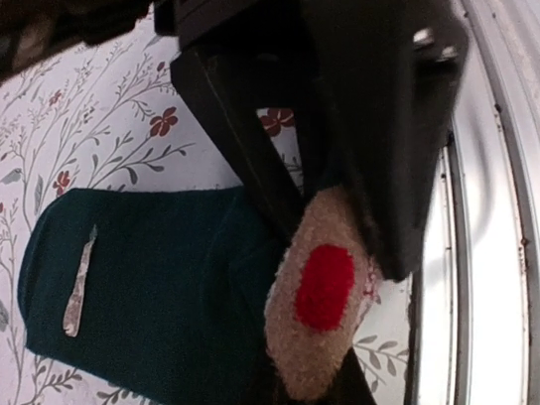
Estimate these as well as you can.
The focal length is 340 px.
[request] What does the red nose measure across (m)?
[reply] ~0.012 meters
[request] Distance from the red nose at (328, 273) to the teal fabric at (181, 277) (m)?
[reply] ~0.068 meters
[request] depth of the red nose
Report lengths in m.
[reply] ~0.080 meters
